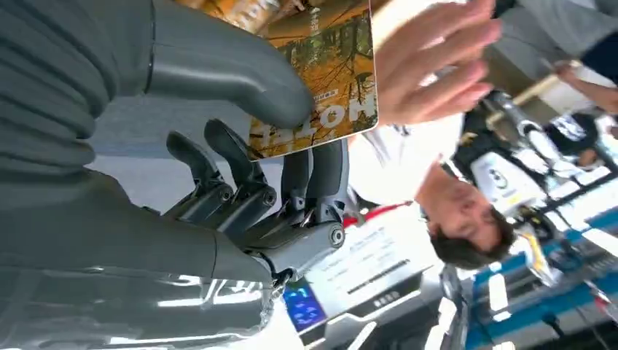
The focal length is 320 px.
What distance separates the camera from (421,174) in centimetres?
84.4

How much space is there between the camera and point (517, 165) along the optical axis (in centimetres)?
162.2

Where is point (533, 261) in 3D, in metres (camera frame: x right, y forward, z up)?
(1.053, 1.464, -0.395)

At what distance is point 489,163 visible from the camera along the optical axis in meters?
1.627

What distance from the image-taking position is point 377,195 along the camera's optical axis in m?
0.790

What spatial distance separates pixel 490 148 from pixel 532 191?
29.5 cm

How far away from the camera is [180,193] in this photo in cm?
196.9

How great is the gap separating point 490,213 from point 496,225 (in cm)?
3.5

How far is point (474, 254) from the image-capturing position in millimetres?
815

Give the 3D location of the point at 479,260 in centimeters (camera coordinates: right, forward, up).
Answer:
(44.1, 81.4, -21.7)

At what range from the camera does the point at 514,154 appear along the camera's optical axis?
165.3 centimetres

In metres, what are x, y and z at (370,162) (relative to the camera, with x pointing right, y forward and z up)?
(0.145, 0.748, 0.036)

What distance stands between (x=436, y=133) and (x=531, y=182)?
1.063 metres

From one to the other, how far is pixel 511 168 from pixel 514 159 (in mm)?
84

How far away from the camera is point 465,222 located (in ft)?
2.727

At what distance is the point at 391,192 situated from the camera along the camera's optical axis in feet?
2.632
